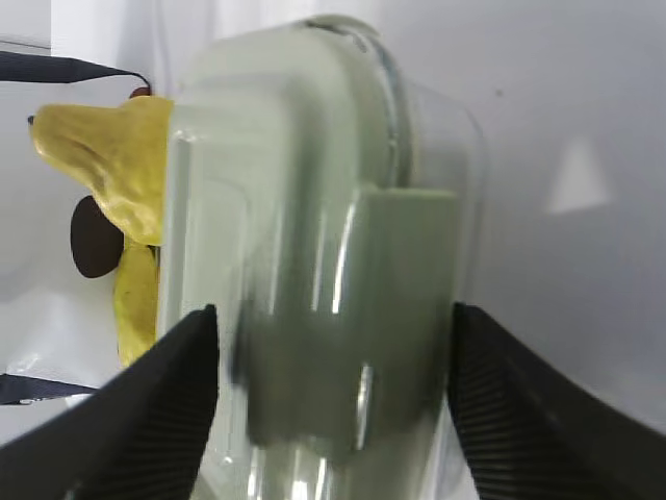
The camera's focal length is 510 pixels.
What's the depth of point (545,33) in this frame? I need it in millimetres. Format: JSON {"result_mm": 119}
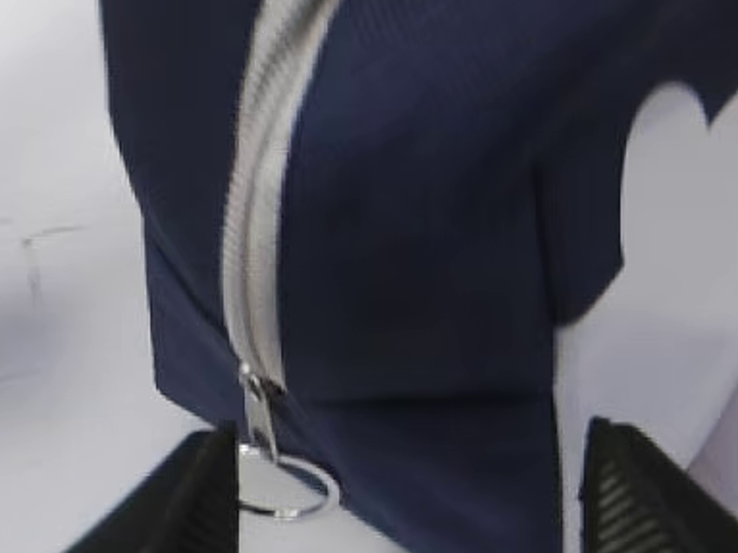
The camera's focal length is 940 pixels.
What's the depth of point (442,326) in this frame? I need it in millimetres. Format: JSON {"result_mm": 145}
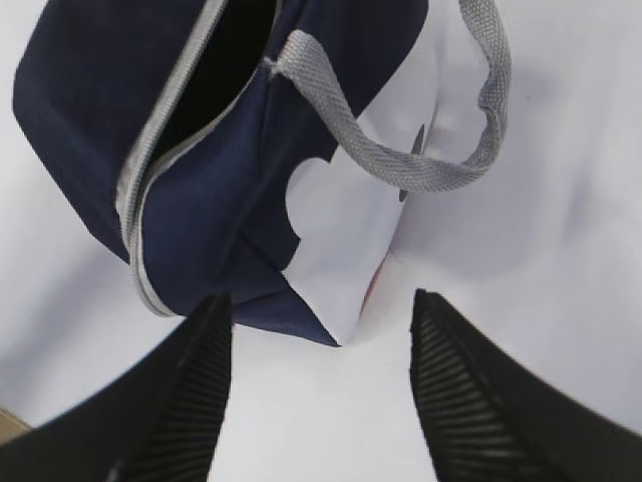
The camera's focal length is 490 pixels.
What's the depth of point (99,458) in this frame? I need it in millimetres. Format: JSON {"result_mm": 60}
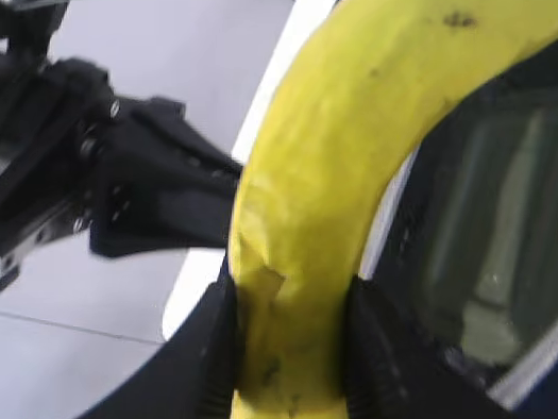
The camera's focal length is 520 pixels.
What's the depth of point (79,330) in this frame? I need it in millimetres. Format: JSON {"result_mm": 958}
